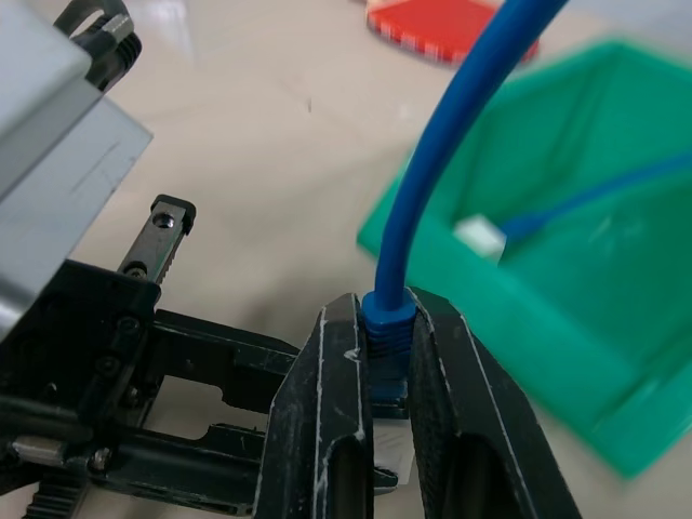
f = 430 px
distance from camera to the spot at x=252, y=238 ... 19 cm
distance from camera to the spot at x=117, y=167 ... 7 cm
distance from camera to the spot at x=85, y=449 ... 10 cm
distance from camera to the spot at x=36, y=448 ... 9 cm
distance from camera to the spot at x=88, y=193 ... 7 cm
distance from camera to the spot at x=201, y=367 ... 12 cm
